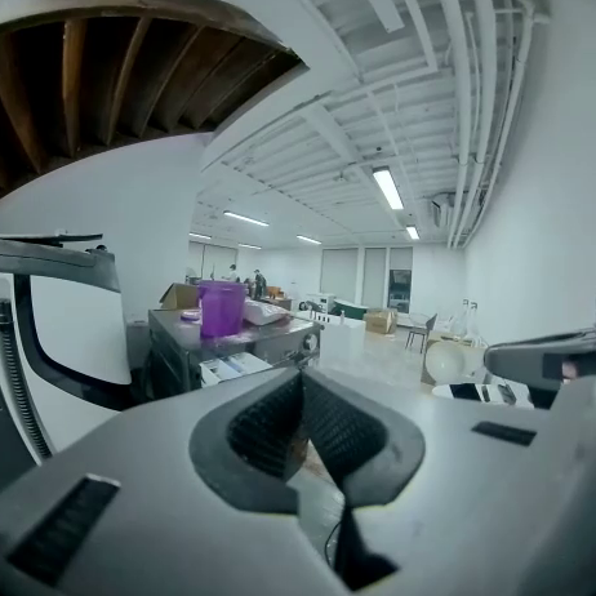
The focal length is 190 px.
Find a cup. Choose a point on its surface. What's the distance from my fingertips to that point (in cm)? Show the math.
Where the fingertips would meet: pixel (309, 363), depth ≈ 11.0 cm
Cup: pixel (222, 308), depth ≈ 55.8 cm
Ahead = object depth - fingertip depth = 55.8 - 11.0 = 44.8 cm
Right of the fingertips ≈ -22.8 cm
Down from the fingertips ≈ 5.2 cm
Straight-line distance = sqrt(ahead^2 + right^2 + down^2) = sqrt(44.8^2 + (-22.8)^2 + 5.2^2) = 50.5 cm
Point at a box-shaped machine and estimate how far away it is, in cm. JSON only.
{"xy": [266, 350], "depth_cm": 58.7}
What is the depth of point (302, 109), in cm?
123.5
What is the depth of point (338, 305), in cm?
575.9
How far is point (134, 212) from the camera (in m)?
1.299
